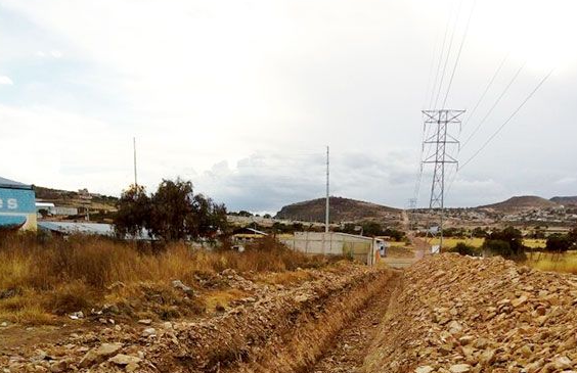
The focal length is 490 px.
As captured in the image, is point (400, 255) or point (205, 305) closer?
point (205, 305)

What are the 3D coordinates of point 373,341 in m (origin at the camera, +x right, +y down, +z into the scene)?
(2.76, 5.03, 15.92)

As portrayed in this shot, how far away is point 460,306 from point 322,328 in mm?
5969

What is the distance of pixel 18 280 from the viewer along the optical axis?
39.6 ft

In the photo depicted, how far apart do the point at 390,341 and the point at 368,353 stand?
1.70m

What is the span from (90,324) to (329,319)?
32.4ft

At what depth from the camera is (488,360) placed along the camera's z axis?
7.21 metres

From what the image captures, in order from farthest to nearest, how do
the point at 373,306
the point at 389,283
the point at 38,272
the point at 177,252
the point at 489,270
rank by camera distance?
the point at 389,283, the point at 373,306, the point at 177,252, the point at 489,270, the point at 38,272

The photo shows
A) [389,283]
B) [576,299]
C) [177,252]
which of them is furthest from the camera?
[389,283]

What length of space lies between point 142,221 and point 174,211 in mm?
2815

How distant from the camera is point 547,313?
8.65 metres

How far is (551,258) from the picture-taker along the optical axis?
24227mm

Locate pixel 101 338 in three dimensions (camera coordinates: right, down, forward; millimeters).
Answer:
(-3342, 2731, 8869)

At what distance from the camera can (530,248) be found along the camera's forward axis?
4894 cm

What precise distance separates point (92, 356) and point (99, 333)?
1.57 meters

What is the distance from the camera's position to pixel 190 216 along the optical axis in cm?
4207

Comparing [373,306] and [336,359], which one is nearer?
[336,359]

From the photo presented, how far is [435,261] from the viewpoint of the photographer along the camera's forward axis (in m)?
28.0

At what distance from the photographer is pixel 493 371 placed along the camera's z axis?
6.76 metres

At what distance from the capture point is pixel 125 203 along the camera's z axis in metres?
41.7

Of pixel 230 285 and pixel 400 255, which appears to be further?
pixel 400 255

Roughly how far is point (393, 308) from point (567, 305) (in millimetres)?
12324

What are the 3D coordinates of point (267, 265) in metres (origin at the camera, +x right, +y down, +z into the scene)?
(-0.98, 3.67, 22.97)
